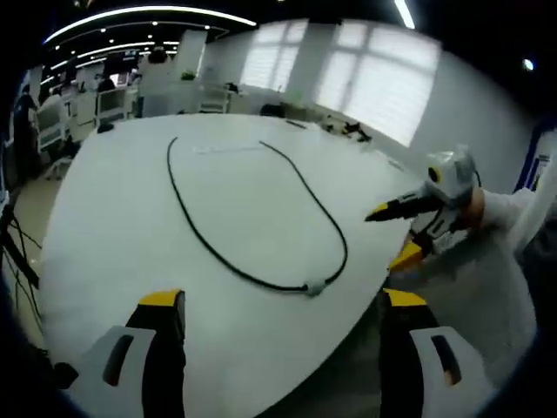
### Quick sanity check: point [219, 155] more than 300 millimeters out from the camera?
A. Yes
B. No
A

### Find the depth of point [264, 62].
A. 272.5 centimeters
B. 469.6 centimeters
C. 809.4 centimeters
A

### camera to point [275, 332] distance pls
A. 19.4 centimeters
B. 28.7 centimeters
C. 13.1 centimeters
A

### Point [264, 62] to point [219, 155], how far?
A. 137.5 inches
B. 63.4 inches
A

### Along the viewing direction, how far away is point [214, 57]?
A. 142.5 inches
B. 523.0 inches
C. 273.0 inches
A

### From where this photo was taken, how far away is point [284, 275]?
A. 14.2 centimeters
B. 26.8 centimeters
B

